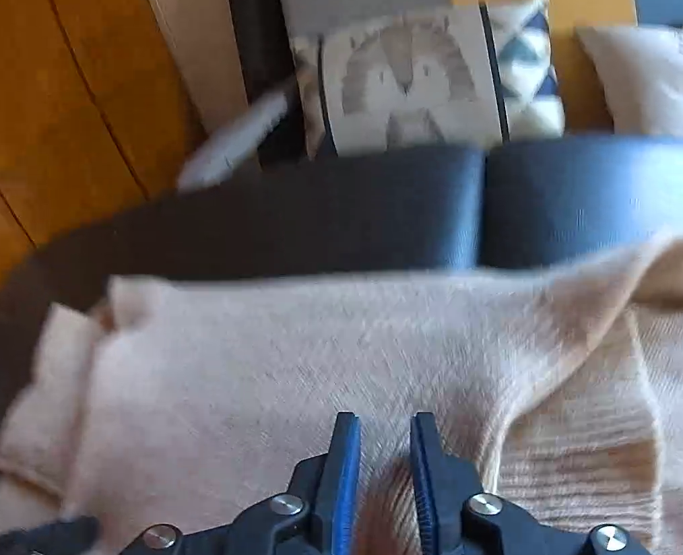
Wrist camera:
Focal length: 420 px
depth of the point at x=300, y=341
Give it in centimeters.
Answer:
18.6 cm
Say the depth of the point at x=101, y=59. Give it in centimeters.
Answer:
89.9 cm
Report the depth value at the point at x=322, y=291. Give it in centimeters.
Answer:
21.1 cm
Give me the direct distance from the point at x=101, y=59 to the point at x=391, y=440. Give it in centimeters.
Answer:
123.1 cm
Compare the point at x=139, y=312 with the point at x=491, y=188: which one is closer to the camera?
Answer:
The point at x=139, y=312
